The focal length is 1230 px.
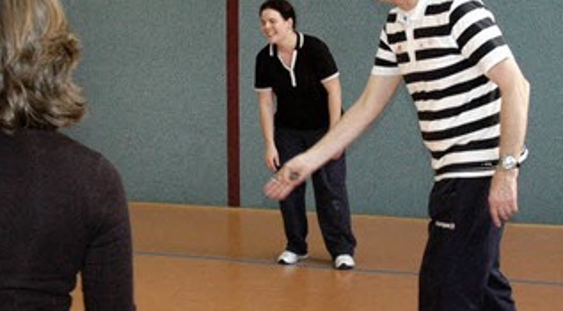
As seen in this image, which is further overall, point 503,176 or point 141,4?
point 141,4

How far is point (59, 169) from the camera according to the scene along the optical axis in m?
1.72

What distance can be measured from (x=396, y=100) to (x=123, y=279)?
6889mm

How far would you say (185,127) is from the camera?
9.25 meters

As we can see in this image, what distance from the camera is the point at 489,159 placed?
12.3 feet

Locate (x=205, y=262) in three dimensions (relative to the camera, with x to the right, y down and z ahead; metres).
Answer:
(-0.44, 0.61, 7.00)

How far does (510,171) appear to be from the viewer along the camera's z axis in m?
3.57

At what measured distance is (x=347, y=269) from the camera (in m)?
6.73

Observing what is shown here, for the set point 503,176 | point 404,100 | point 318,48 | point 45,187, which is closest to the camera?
point 45,187

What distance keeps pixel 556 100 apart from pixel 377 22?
133 centimetres

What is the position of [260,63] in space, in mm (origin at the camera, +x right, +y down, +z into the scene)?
(-120, -514, 6892)

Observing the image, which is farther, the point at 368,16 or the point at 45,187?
the point at 368,16

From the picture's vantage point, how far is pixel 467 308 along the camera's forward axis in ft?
12.5

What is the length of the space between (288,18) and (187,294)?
159 cm

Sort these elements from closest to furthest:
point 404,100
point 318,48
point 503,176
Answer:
point 503,176 → point 318,48 → point 404,100

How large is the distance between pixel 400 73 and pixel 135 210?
17.2 ft

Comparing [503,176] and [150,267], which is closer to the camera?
[503,176]

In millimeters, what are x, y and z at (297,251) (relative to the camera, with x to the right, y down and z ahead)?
(91, 547, 7019)

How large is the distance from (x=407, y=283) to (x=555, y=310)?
877 mm

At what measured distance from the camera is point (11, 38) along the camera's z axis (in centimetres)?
172

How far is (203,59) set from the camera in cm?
916

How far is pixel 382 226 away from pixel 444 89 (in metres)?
4.54

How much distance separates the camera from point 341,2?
28.4 feet
